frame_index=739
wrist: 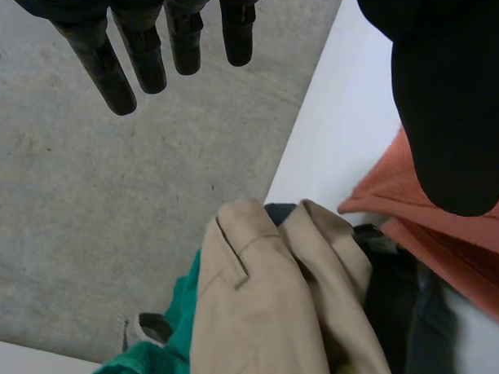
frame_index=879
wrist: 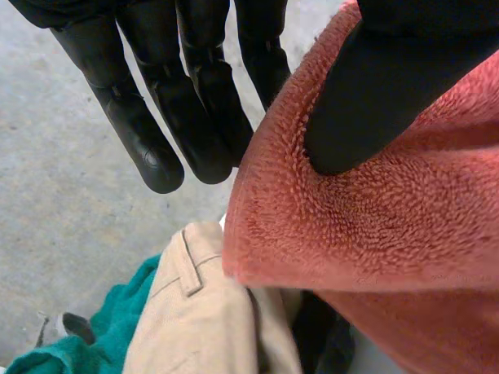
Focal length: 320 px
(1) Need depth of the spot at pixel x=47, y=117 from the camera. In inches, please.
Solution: About 20.7 inches
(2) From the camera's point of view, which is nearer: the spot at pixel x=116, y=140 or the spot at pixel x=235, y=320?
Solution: The spot at pixel x=235, y=320
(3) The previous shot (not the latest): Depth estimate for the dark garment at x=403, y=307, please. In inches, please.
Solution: About 6.3 inches
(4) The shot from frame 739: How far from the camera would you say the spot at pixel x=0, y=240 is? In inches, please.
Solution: About 20.4 inches
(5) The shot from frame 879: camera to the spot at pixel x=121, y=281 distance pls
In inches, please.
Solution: About 22.8 inches
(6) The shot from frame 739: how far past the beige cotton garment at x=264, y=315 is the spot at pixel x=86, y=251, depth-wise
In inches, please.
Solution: About 15.1 inches
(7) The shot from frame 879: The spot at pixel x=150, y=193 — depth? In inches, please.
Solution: About 23.2 inches
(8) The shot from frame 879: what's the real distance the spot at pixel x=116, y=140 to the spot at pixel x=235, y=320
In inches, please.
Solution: About 18.4 inches
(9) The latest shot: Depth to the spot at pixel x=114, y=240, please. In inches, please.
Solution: About 22.5 inches
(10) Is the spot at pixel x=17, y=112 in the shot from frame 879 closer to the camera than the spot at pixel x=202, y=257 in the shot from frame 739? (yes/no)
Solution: No
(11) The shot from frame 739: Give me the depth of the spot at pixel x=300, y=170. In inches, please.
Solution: About 18.9 inches
